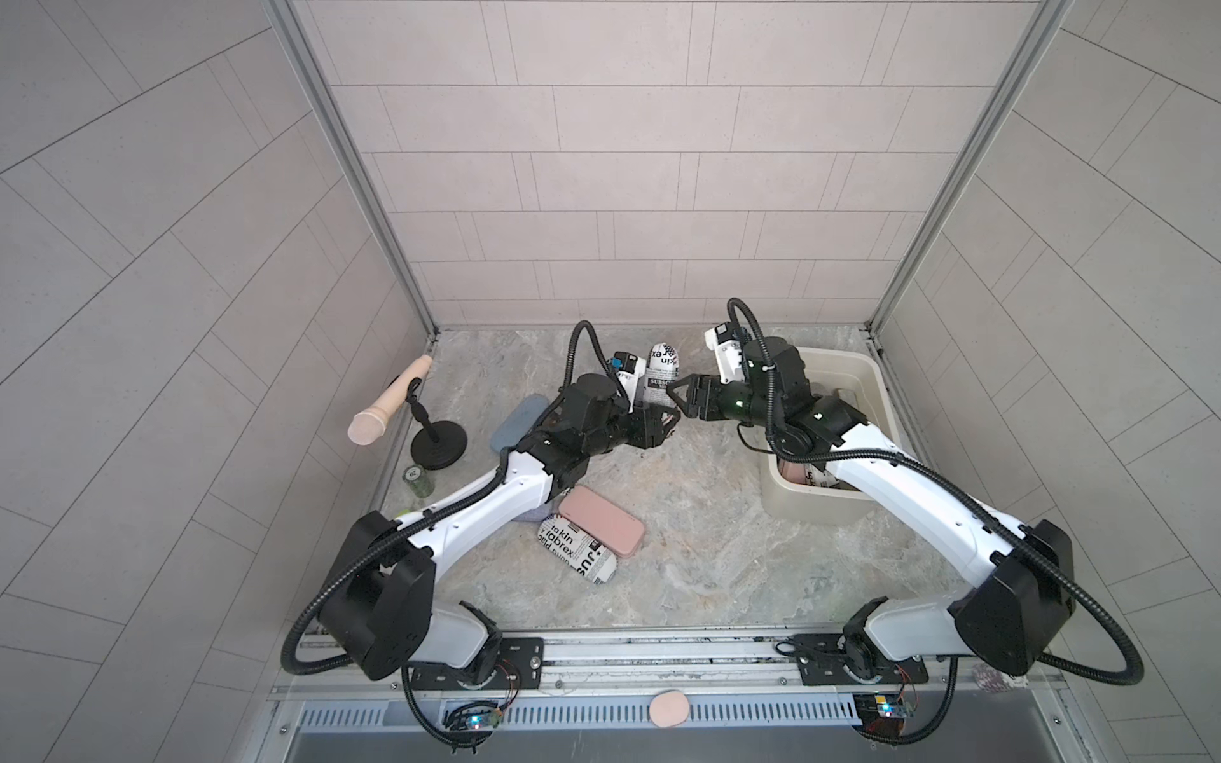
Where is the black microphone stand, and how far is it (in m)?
(434, 447), 0.965 m
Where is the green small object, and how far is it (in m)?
(420, 480), 0.873 m
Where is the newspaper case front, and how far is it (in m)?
(595, 563), 0.813 m
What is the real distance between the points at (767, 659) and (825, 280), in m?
0.834
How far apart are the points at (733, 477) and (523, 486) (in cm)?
53.5
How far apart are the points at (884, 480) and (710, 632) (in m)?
0.449
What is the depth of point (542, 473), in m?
0.567
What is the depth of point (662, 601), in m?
0.803
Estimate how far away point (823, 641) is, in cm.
75.9
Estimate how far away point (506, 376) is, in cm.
112.5
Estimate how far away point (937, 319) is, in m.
1.017
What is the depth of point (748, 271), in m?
1.141
